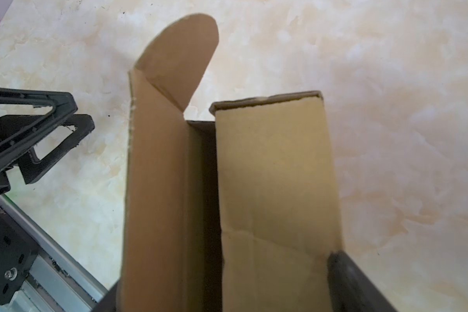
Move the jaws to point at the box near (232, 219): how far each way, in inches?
left: 0.1 inches, up: 0.7 inches

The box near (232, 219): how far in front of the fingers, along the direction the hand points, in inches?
0.2 inches

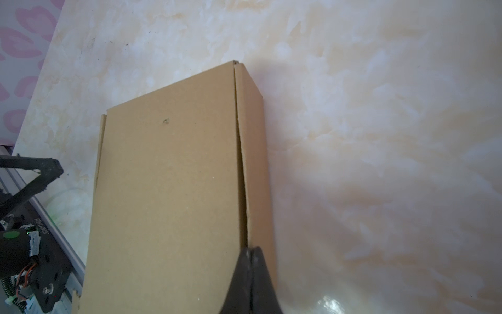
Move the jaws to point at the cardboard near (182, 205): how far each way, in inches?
left: 1.7 inches, up: 0.3 inches

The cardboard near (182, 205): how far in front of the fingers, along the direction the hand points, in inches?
1.2 inches

